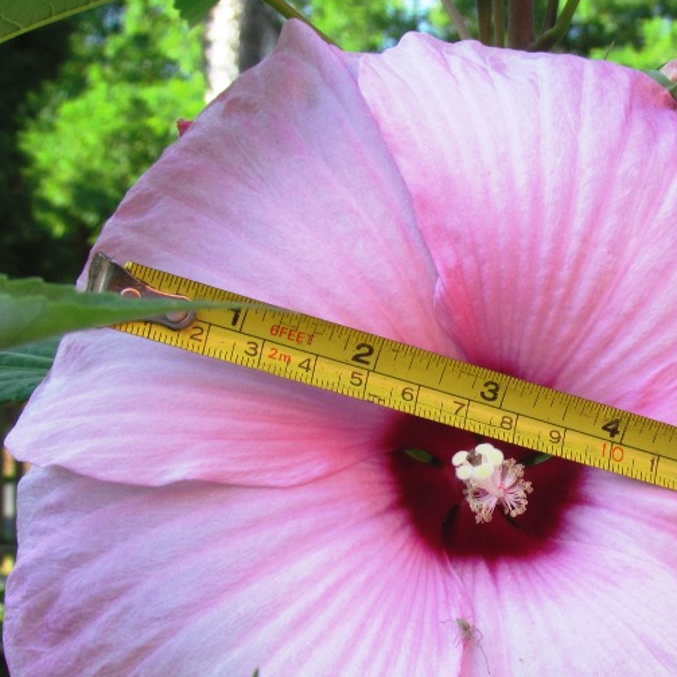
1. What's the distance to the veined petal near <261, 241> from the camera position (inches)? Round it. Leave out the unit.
13
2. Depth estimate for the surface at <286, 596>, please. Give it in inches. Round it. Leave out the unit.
12
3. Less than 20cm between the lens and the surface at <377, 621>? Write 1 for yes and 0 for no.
0
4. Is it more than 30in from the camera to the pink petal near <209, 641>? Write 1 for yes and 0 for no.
0
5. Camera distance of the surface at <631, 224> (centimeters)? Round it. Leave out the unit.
34
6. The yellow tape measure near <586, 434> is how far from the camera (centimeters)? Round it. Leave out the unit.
37
